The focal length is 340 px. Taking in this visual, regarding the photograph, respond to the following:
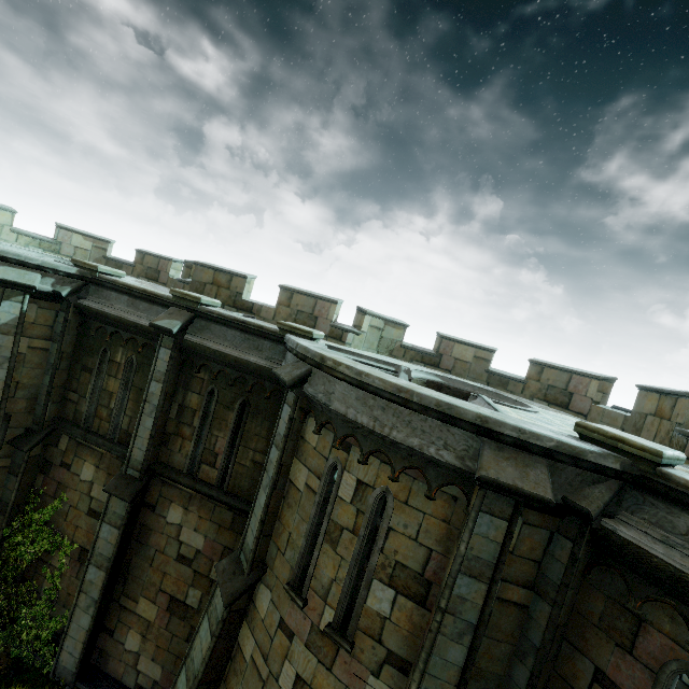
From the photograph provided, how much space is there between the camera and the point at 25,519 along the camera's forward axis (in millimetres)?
10070

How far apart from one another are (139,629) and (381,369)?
9440 millimetres

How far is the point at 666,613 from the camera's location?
4.06 metres

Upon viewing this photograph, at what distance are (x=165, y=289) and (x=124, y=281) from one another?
585 centimetres

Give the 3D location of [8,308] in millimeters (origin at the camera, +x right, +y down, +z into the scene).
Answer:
(-8781, -941, 8992)

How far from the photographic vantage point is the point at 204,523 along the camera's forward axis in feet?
29.8

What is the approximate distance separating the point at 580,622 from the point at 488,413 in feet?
10.2

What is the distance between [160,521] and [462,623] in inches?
320

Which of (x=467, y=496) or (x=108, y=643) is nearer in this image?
(x=467, y=496)

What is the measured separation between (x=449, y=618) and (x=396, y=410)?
112 inches

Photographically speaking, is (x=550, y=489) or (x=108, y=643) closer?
(x=550, y=489)

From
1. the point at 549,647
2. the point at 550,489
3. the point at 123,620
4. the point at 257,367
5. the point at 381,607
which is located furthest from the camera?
the point at 123,620

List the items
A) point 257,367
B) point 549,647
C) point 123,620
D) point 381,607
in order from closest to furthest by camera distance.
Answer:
point 549,647 < point 381,607 < point 257,367 < point 123,620

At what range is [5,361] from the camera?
9.19 m

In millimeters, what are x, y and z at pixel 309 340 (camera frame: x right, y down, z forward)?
(-839, -90, 8266)

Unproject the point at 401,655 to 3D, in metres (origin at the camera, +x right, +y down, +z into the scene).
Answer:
(0.85, 4.67, 5.18)

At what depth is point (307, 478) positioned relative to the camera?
6469 mm

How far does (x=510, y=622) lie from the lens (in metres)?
4.88

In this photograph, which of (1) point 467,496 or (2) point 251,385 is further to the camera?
(2) point 251,385

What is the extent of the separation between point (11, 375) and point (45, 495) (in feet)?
12.3

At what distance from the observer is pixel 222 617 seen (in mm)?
6656

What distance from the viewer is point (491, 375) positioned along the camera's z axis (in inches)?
524

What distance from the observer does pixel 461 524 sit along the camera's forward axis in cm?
497
